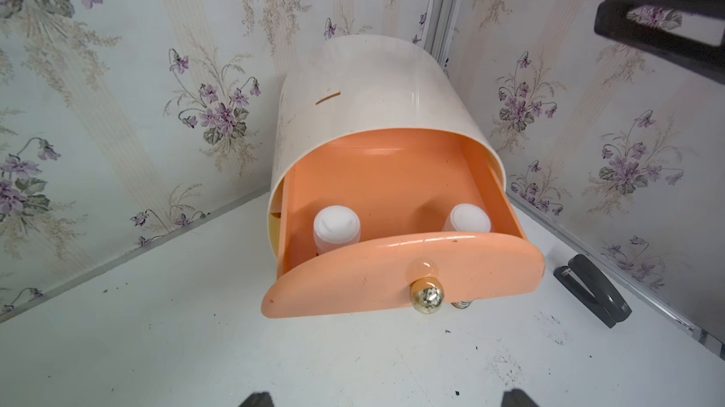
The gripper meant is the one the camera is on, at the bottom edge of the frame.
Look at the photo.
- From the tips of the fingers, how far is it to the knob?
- Approx. 4.0 inches.
